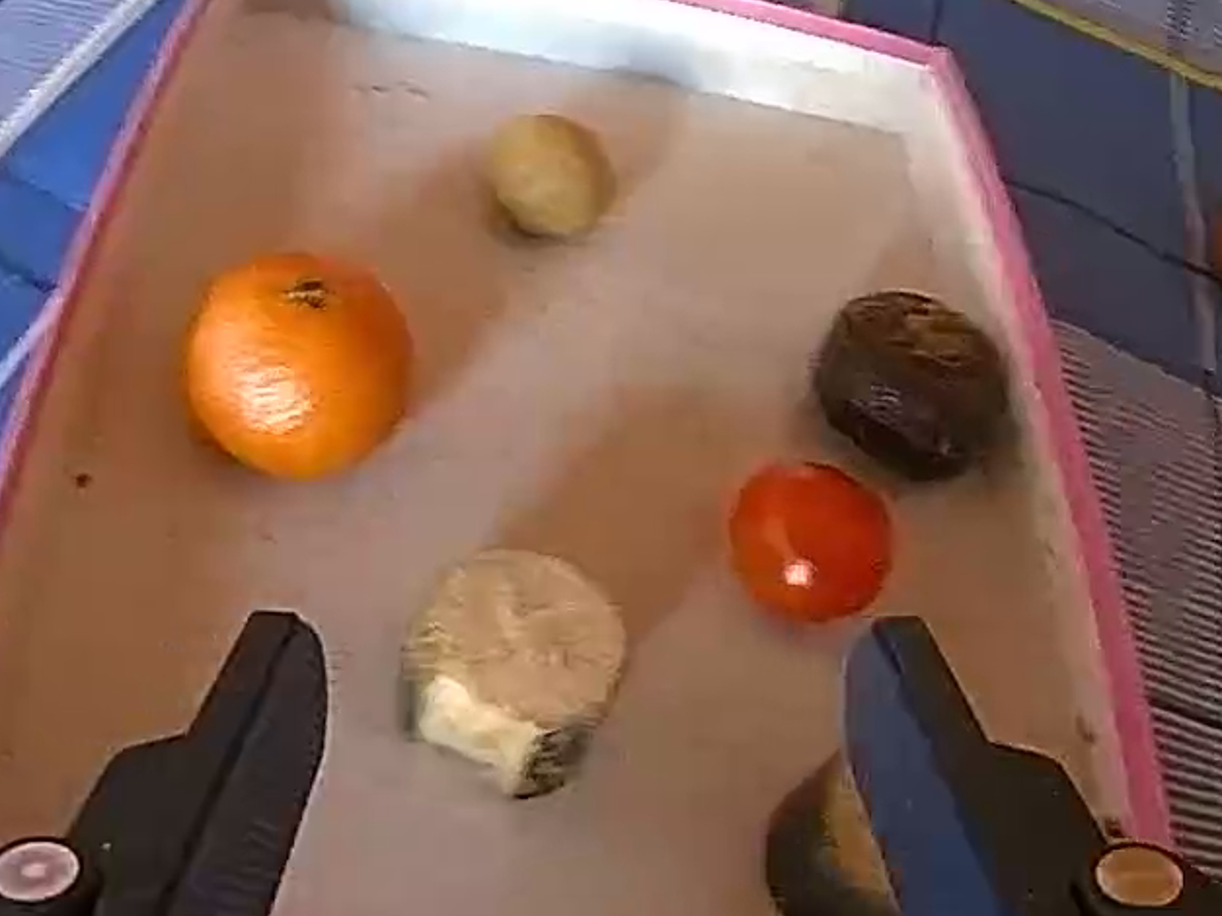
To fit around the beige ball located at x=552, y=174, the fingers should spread 1.1 in.
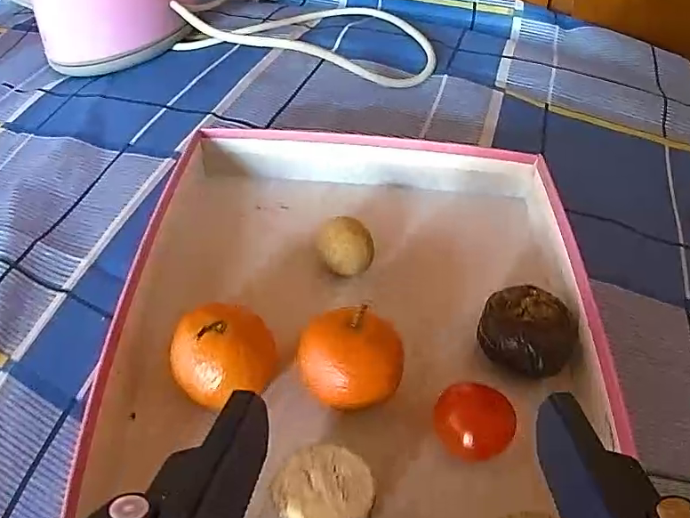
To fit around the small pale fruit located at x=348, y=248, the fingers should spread 0.9 in.
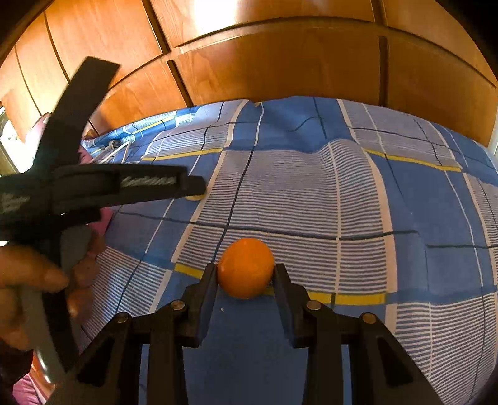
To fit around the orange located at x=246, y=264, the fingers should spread 1.3 in.
